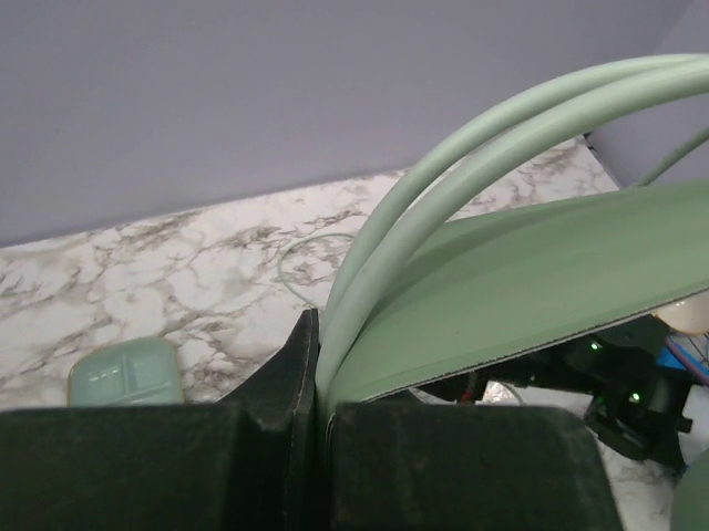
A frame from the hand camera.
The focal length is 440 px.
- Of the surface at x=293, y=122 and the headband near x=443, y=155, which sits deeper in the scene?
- the surface at x=293, y=122
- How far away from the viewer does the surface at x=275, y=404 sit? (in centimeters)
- 8 cm
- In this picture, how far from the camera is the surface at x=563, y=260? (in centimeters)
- 8 cm
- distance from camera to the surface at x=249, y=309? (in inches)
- 26 in
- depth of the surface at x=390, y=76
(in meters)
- 0.64 m
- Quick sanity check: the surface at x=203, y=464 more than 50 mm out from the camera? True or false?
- false
